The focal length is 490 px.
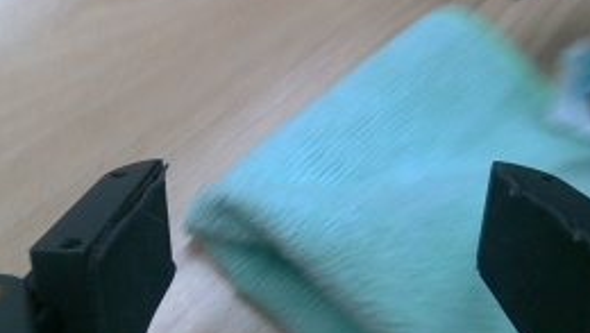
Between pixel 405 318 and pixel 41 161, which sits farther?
pixel 41 161

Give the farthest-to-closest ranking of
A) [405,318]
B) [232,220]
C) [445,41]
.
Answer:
[445,41] > [232,220] > [405,318]

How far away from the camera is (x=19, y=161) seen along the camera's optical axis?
0.541 ft

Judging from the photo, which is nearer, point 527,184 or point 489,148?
point 527,184

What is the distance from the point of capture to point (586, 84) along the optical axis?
7.85 inches

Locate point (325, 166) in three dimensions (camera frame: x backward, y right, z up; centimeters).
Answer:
(-16.1, 1.0, 0.0)

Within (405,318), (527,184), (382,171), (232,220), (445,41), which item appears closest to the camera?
(527,184)

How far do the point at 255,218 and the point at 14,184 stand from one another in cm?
8.6

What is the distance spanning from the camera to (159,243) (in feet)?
0.32

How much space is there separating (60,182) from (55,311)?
0.10 metres

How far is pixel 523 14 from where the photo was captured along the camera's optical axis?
0.750ft

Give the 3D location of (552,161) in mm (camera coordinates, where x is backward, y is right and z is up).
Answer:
(-177, 93, 1)

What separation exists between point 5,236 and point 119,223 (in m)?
0.10

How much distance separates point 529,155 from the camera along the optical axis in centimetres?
17.8

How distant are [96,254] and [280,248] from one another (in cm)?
6.5

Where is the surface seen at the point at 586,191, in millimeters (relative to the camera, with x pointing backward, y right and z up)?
(-171, 102, -9)

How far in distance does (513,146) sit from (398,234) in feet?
0.24

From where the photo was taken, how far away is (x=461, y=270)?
0.420 feet

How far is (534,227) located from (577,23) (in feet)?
0.60

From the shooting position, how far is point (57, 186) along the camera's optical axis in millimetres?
162

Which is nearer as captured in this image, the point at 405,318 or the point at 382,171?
the point at 405,318

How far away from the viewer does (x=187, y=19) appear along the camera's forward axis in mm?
204

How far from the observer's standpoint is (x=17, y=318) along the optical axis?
6.4 centimetres
